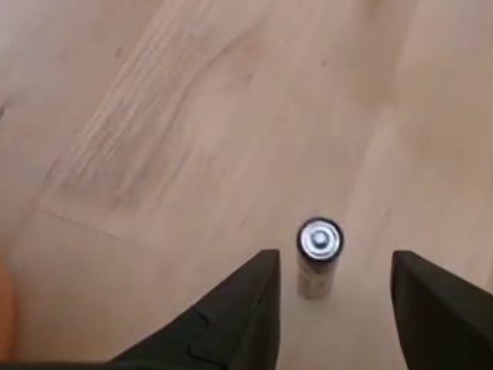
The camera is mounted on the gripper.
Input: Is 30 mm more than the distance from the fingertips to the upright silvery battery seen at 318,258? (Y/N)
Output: Y
